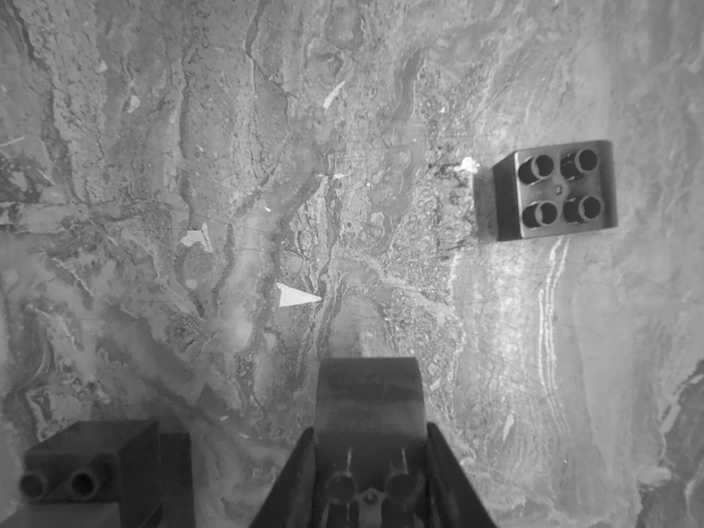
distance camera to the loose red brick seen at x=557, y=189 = 110 millimeters.
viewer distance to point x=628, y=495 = 126 millimeters.
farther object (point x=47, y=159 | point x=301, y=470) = Point x=47, y=159.
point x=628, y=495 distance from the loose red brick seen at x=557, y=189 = 136 millimeters.
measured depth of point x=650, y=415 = 125 millimeters.
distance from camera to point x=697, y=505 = 124 millimeters.
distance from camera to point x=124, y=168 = 136 millimeters.
